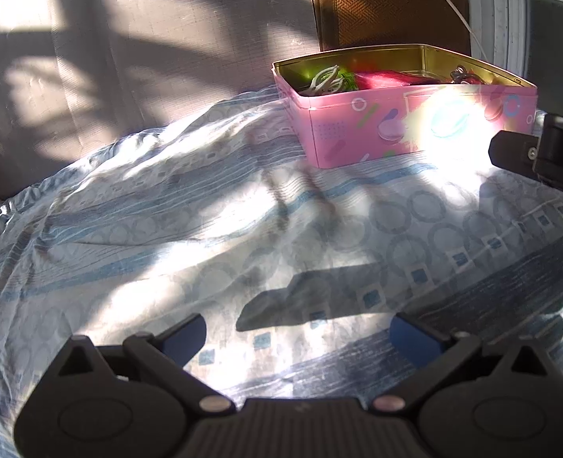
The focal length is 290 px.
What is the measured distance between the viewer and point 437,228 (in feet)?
0.601

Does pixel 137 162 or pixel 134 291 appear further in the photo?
pixel 137 162

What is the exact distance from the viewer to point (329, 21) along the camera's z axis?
410 millimetres

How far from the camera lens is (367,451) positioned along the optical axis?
0.135 feet

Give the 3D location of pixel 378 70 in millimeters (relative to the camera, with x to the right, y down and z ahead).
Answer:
(173, -297, 468)

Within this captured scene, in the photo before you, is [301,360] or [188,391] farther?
[301,360]

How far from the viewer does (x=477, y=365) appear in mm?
72

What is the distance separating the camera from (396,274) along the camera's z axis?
0.537 ft

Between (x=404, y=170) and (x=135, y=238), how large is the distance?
0.246 meters

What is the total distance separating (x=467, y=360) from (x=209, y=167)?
30.2cm

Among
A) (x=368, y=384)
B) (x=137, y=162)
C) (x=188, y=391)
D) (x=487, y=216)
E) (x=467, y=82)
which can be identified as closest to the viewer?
(x=188, y=391)

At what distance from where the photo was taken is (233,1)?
37.1 centimetres

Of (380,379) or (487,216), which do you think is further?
(487,216)

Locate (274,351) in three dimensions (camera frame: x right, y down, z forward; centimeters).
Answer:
(-0.4, 6.3, 14.4)

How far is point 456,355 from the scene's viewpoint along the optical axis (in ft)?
0.231

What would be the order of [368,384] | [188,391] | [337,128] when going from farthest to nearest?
[337,128], [368,384], [188,391]

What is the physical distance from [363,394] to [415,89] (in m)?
0.235

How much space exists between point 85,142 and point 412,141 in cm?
54.3

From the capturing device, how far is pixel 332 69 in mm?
356

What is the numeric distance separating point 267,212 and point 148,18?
413 millimetres

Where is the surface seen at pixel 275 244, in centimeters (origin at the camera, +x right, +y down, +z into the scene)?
(-0.4, 1.0, 19.6)

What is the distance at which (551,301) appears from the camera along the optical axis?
0.119 meters

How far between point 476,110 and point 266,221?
23.3 cm
